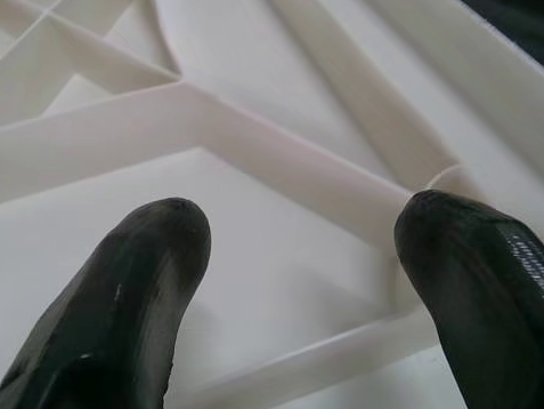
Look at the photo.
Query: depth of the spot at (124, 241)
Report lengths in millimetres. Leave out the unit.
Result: 74
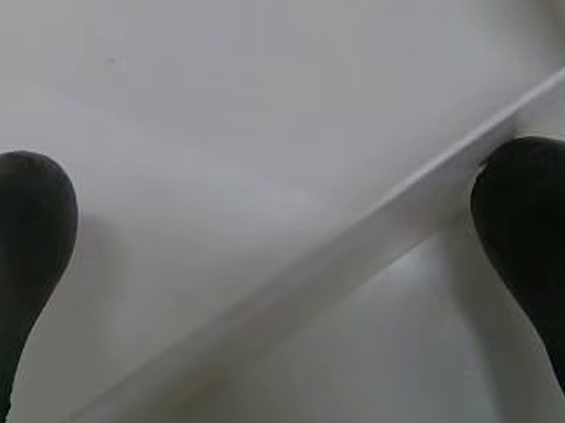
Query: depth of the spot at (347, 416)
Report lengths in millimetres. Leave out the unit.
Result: 107
